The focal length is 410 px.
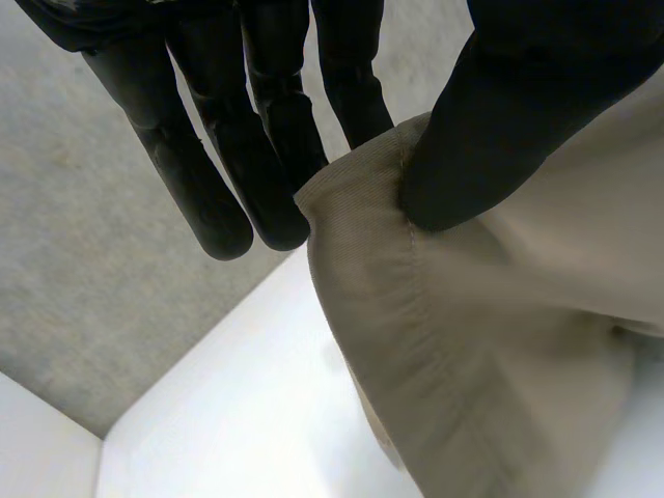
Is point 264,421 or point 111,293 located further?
point 111,293

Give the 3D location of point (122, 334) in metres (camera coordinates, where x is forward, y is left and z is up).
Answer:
(0.756, 0.392, -0.154)

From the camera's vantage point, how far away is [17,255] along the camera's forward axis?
2.198ft

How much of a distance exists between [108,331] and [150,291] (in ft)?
0.338

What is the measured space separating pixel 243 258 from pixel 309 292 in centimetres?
19.5

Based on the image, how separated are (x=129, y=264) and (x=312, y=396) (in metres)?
0.451

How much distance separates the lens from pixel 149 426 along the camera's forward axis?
67.5 centimetres

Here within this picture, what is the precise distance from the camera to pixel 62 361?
720mm

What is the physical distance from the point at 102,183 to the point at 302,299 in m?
0.406

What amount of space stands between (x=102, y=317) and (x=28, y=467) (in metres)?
0.254

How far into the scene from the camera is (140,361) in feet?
2.544

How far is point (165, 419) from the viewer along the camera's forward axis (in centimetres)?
66.4

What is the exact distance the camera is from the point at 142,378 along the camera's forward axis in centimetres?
78.0

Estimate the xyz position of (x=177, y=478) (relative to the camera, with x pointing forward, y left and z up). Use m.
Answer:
(0.540, 0.207, -0.303)

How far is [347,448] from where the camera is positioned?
415mm

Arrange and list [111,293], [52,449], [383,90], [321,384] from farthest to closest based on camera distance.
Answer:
1. [383,90]
2. [111,293]
3. [52,449]
4. [321,384]

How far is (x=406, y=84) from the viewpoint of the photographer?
0.939 meters

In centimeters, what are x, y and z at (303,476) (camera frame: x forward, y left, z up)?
(42.0, 3.1, -23.3)

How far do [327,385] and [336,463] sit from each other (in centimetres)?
11.1

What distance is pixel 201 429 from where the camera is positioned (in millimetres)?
590

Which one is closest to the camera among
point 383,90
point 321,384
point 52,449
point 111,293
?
point 321,384

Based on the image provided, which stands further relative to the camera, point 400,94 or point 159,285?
point 400,94
